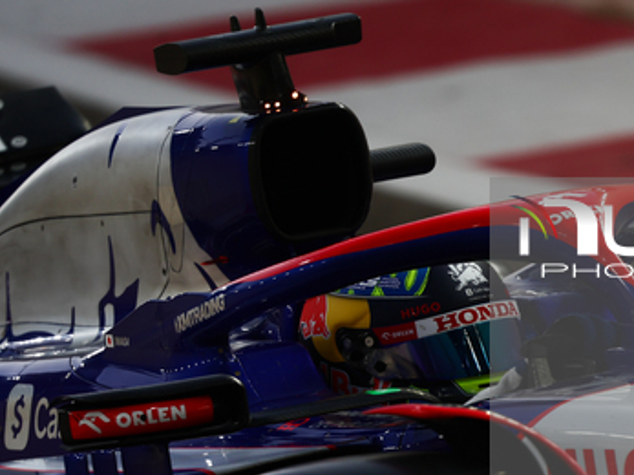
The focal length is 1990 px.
Longest visible extent of the driver helmet? No need to be exact. Reply in plain English.
Looks like 0.3 m.
